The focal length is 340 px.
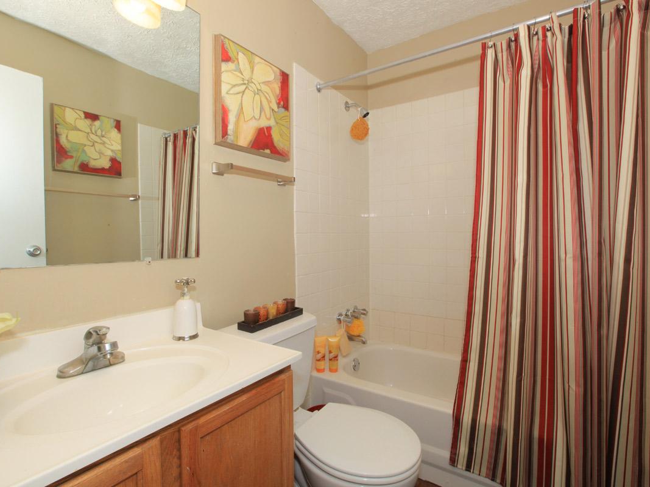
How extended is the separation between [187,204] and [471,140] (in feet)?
5.73

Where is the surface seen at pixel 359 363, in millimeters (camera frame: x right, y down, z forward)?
(222, 768, 2161)

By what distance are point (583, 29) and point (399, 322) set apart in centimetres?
183

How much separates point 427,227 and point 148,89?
178 centimetres

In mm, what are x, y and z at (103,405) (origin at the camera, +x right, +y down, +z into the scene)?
(-538, 394, 815)

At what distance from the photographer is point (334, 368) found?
6.19 ft

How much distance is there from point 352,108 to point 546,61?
1.17 m

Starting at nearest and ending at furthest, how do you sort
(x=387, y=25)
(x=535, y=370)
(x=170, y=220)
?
1. (x=170, y=220)
2. (x=535, y=370)
3. (x=387, y=25)

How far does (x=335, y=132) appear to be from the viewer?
213cm

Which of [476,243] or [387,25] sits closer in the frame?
[476,243]

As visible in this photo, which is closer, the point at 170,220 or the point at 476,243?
the point at 170,220

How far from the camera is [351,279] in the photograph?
7.53ft

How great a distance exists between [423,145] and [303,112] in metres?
0.92

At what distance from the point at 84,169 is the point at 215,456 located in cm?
85

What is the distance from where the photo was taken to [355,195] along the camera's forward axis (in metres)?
2.35

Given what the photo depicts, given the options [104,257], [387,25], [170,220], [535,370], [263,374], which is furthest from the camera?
[387,25]

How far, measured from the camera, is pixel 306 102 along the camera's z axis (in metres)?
1.86

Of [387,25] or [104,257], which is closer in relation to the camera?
[104,257]

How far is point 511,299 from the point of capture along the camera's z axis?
4.73 feet

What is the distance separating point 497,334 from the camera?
149 cm

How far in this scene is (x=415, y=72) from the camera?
7.61 ft

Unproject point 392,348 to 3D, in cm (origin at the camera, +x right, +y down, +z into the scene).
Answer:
(46, 71, 231)

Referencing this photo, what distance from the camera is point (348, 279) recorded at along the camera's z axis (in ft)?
7.38
